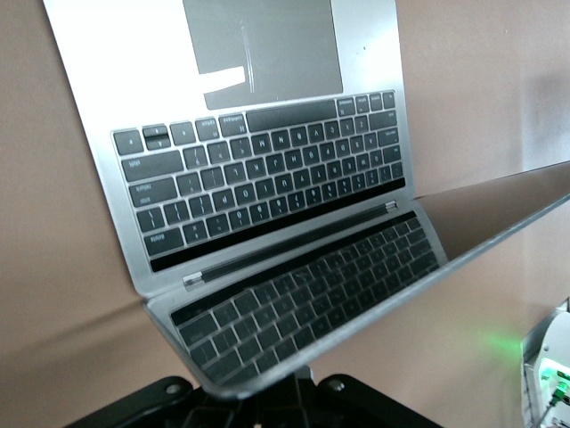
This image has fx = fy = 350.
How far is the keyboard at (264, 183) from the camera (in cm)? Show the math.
Real size ~ 10.2 cm
Edge pixels: (253, 110), (272, 229)
Size in the image = sqrt((272 - 253)**2 + (229 - 110)**2) = 121 px
Distance from the camera = focal length * real size / size in the image = 350 * 10.2 / 121 = 29.5 cm
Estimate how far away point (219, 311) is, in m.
0.243
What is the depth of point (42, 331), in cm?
22.7
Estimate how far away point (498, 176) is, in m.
0.500
